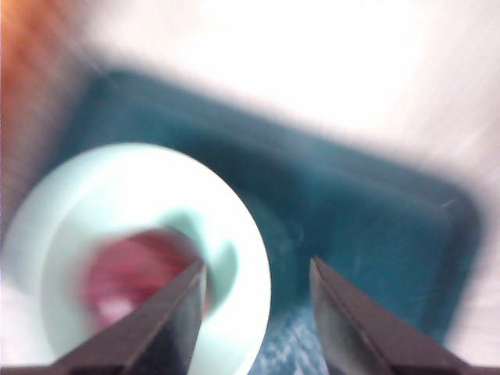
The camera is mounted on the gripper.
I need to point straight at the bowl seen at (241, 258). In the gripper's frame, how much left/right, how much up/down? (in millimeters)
Left: 8 mm, then down: 30 mm.
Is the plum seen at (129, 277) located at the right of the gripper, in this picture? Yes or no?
No.
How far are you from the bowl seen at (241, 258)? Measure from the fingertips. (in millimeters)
62 mm.
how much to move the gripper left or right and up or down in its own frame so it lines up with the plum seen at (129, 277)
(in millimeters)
Left: 64 mm, then down: 34 mm.
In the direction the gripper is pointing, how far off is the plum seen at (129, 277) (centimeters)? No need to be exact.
4 cm.
